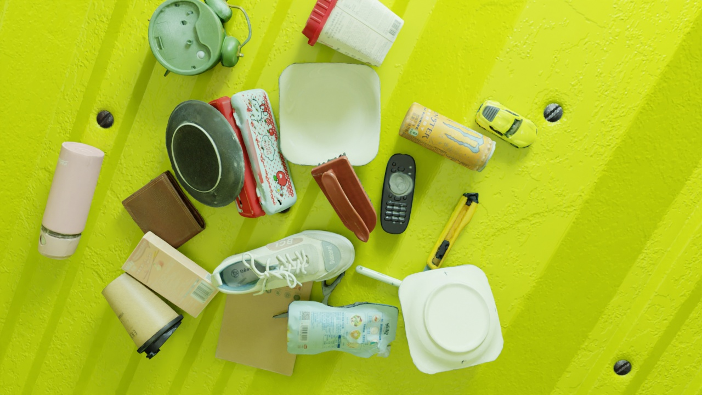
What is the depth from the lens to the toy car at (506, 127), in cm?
80.2
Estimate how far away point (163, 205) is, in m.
0.855
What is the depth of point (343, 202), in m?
0.777
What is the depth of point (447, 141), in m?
0.770
